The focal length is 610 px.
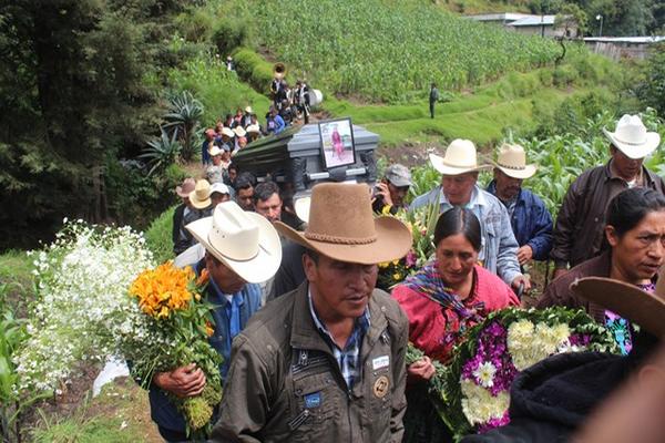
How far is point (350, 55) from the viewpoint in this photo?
104ft

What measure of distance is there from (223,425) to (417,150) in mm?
19509

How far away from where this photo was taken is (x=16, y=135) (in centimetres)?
1323

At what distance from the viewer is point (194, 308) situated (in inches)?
113

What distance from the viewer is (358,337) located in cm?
246

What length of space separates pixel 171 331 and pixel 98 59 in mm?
11884

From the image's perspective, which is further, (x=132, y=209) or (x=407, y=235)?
(x=132, y=209)

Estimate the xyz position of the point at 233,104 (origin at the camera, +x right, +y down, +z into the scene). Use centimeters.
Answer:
(-363, -428, 2247)

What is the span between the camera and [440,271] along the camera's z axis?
10.7 feet

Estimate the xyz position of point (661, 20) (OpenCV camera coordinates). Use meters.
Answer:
(39.64, -24.27, 74.12)

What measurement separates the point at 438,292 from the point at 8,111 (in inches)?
524

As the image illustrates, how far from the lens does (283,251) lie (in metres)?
3.68

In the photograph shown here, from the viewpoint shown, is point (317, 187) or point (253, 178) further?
point (253, 178)

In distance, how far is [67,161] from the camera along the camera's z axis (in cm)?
1338

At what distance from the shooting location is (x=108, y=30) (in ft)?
41.4

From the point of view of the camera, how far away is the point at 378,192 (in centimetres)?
601

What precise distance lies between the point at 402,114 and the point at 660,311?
2456cm

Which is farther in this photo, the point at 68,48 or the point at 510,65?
the point at 510,65

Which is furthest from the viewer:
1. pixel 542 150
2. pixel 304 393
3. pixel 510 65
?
pixel 510 65

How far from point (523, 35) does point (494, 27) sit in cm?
484

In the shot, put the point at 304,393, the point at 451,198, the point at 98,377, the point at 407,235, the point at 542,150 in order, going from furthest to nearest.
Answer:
the point at 542,150 → the point at 98,377 → the point at 451,198 → the point at 407,235 → the point at 304,393

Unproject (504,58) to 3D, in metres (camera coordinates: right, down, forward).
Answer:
(10.26, -9.73, 36.56)

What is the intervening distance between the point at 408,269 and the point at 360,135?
5.02m
